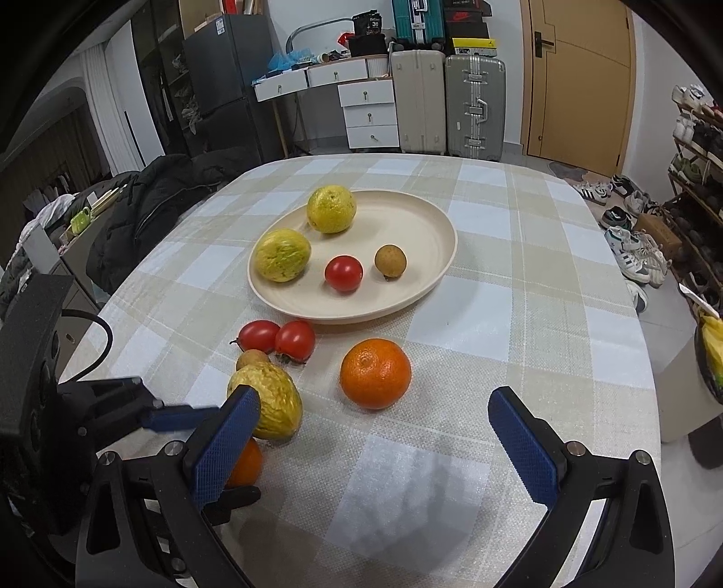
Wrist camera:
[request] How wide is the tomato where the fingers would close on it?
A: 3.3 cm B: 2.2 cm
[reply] A
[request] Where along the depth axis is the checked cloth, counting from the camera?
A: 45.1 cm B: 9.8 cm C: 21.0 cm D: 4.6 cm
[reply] C
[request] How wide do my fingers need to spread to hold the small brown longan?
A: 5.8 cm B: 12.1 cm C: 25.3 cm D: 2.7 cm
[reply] D
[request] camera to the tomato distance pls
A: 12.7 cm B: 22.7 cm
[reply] B
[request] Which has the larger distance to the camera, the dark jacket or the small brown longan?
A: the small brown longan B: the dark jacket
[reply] B
